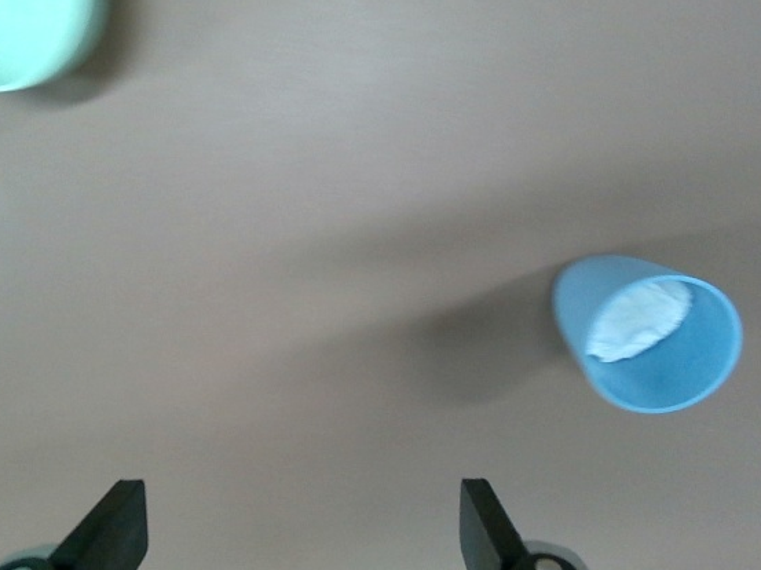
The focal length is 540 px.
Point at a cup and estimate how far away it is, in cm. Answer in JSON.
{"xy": [679, 372], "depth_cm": 30.5}
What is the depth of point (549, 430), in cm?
40.7
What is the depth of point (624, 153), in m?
0.345
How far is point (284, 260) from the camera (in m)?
0.388
